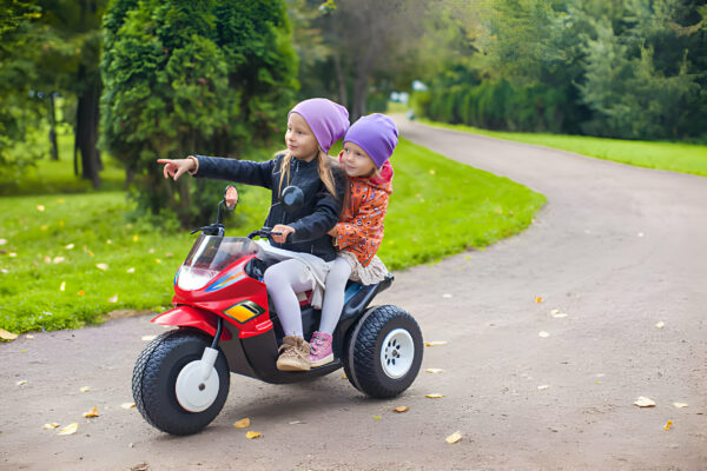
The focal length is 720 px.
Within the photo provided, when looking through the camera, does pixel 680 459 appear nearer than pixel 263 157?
Yes

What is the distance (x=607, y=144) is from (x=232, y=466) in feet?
12.7

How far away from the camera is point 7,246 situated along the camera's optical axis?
35.9ft

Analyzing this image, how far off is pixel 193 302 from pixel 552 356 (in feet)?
8.64

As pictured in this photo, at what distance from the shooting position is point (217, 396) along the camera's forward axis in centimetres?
368

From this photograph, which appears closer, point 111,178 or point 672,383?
point 672,383

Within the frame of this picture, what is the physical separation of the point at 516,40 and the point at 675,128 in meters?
1.29

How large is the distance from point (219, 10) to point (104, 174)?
1755 cm

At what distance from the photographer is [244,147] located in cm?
1030

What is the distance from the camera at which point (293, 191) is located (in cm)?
339

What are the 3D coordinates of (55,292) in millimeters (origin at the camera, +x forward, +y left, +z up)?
(6520, 2697, -518)

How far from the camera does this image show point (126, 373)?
4.77 metres

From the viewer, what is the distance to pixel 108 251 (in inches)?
392

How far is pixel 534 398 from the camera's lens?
13.7ft

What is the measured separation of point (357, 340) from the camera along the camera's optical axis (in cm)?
409

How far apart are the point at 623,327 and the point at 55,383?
406 cm

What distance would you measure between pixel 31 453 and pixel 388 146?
2.38 m

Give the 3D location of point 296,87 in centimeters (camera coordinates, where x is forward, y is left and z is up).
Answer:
(1030, 82, 212)

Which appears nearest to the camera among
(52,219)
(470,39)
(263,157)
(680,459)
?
(680,459)

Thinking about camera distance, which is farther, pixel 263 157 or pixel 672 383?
pixel 263 157

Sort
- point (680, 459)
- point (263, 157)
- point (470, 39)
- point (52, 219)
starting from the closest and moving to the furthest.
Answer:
point (680, 459) → point (470, 39) → point (263, 157) → point (52, 219)

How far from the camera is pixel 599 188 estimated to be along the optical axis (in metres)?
7.55

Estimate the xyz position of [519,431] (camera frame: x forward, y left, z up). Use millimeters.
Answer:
(3686, -848, -1005)
